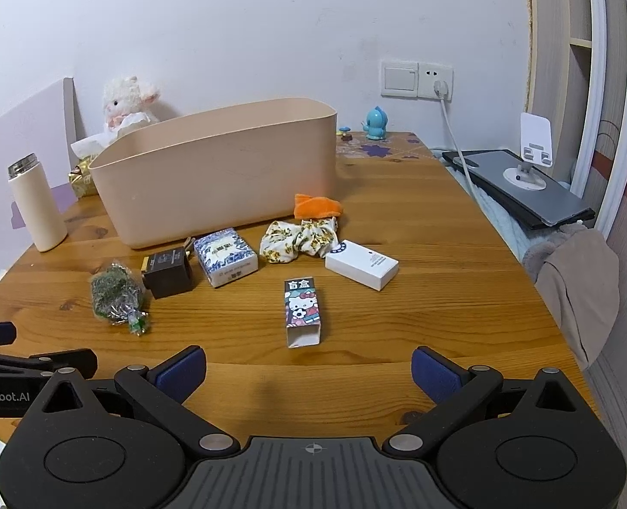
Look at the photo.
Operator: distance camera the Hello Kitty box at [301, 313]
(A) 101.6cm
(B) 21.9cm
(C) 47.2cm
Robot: (B)
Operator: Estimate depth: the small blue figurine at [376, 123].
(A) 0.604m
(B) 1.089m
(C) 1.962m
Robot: (A)
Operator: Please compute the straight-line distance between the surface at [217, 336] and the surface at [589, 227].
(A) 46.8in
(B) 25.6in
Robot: (B)
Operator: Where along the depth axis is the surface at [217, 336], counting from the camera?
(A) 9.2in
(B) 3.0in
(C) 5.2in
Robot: (A)
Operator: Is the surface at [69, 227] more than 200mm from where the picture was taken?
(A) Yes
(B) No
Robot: (A)
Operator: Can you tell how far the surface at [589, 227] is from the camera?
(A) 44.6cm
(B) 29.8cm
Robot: (A)
